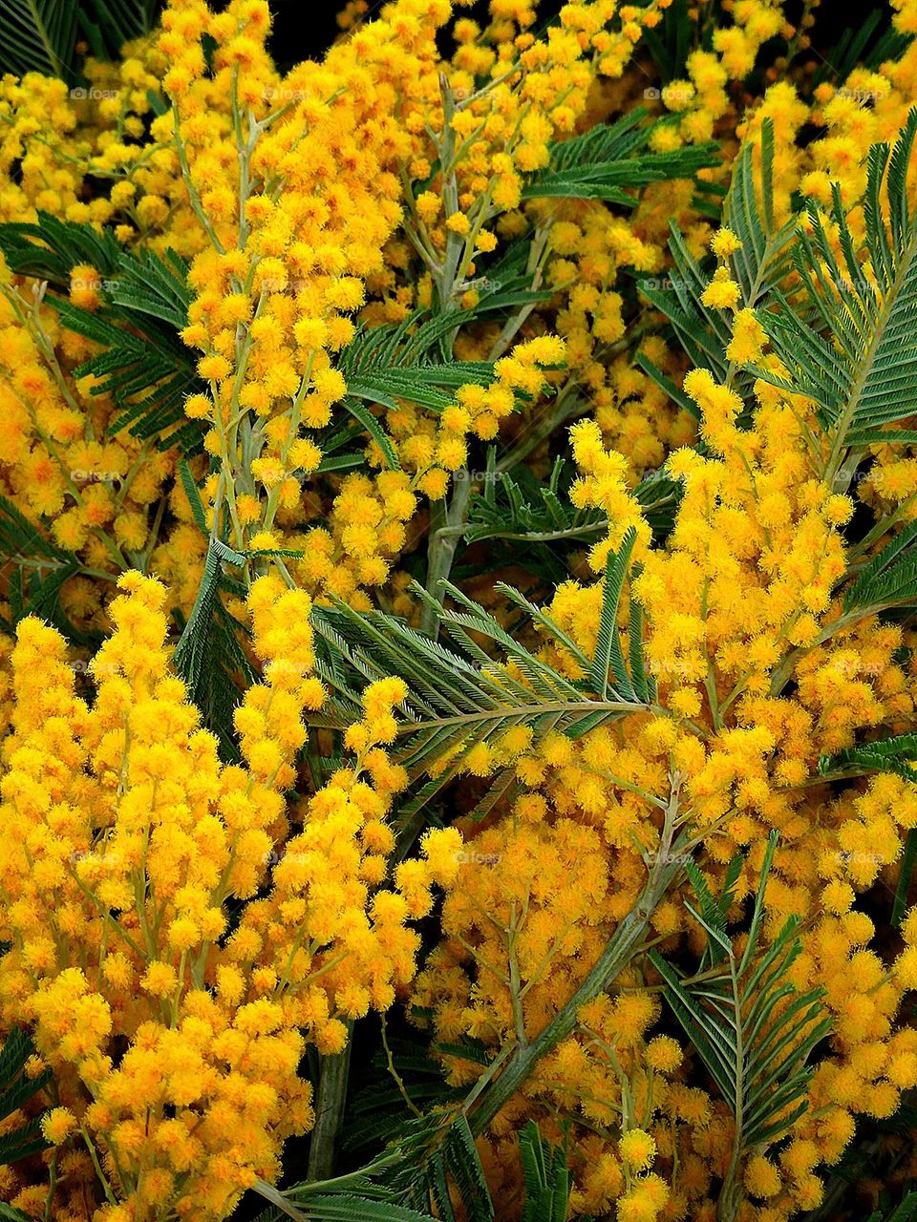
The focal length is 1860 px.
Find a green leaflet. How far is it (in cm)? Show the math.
Position in the image: (749, 1023)
Edges: (730, 869), (734, 1210)
Size in pixels = sqrt((734 - 730)^2 + (1210 - 869)^2) = 341 px
Real size: about 7.9 cm
Distance = focal length * real size / size in pixels = 1860 * 7.9 / 341 = 43.1 cm
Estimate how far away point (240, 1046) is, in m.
0.386
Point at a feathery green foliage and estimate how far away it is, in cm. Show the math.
Position in the image: (477, 677)
Edges: (323, 680), (646, 675)
Size in pixels = sqrt((646 - 323)^2 + (680 - 675)^2) = 323 px
Real size: about 7.8 cm
Distance = focal length * real size / size in pixels = 1860 * 7.8 / 323 = 44.9 cm
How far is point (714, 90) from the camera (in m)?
0.534
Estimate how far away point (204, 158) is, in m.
0.479
